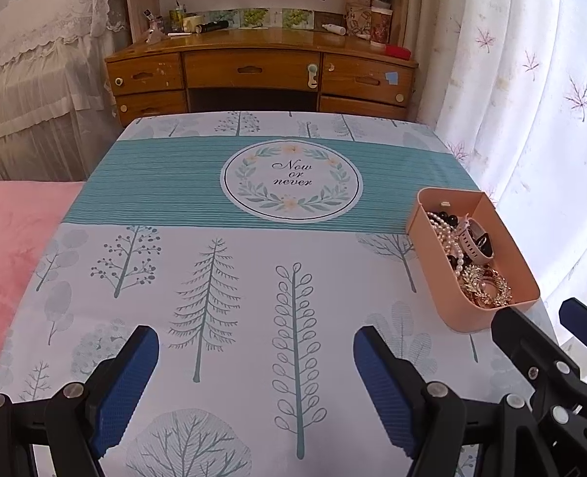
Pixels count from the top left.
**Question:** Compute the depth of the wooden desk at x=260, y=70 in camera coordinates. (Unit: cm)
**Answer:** 93.4 centimetres

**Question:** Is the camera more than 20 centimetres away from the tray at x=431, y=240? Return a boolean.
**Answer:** true

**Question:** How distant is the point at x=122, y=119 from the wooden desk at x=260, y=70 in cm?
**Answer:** 63.2 centimetres

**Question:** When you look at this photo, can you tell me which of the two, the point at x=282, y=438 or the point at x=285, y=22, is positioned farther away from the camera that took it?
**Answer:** the point at x=285, y=22

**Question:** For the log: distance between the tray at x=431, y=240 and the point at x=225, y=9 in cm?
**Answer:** 150.5 centimetres

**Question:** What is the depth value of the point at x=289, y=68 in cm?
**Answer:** 92.6 centimetres

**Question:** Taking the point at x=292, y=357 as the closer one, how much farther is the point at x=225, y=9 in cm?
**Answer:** 90.8 centimetres

